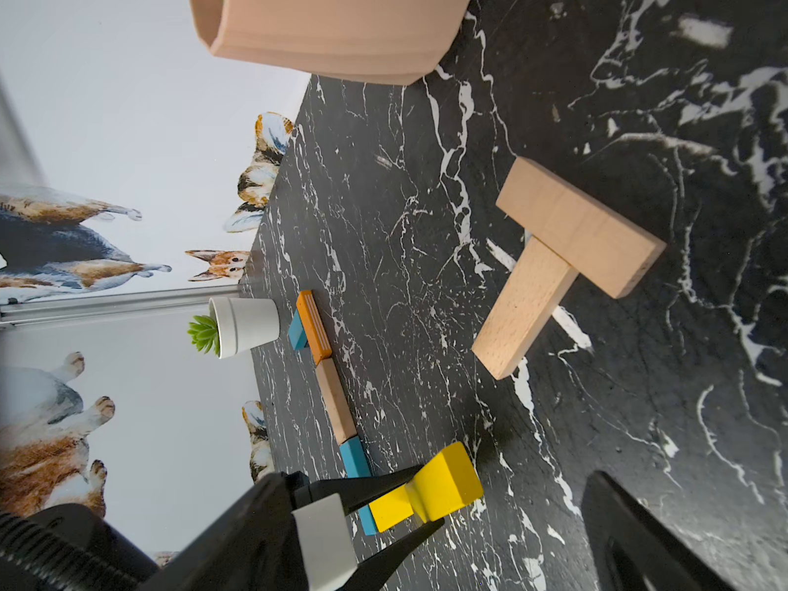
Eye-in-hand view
(1) How far past the fingertips, in the pointing direction, is the teal block at (353, 452)?
Solution: 0.190 m
(2) What's the left-right, up-down, front-back correction to get the jaws on the tan block at (589, 235)?
Solution: 0.064 m to the right, 0.048 m up, 0.076 m forward
(3) Compute the depth of the orange block at (320, 347) in camera coordinates.
Solution: 0.401 m
(4) Relative to my fingertips, how far to the side is the orange block at (320, 347)?
Solution: 0.144 m to the left
(5) How far does the teal block at (353, 452) sit to either side of the jaws?
Solution: 0.093 m to the left
